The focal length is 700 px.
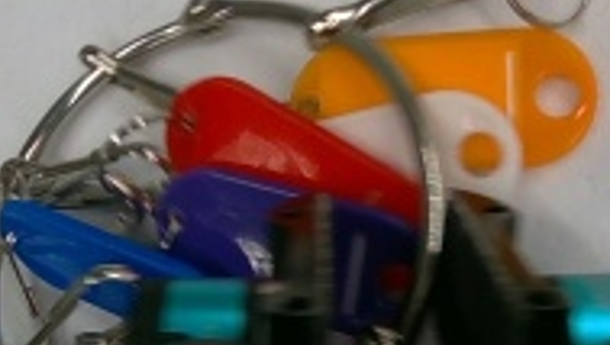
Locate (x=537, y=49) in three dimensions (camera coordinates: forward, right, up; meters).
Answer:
(0.111, 0.036, 0.019)

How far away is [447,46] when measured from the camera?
0.380 feet

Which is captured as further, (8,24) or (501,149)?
(8,24)

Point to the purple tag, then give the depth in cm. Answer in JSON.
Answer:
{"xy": [233, 217], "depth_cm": 9.8}

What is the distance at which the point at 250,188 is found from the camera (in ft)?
0.320

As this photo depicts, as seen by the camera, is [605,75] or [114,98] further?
[114,98]

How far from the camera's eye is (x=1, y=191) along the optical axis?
139 mm

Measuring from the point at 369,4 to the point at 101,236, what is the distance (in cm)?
5.9

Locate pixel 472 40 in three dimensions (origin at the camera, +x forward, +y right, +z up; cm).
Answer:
(11.5, 2.7, 2.1)

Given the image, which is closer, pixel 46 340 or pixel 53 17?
pixel 46 340

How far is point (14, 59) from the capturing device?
15.1cm

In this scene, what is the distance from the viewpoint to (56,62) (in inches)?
5.78

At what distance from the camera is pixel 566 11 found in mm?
112

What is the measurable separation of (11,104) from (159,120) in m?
0.038

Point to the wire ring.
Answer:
(434,185)

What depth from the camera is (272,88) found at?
0.422 feet

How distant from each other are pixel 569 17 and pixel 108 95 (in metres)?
0.086

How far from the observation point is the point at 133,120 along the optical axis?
0.136 m

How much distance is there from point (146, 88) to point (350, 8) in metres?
0.041
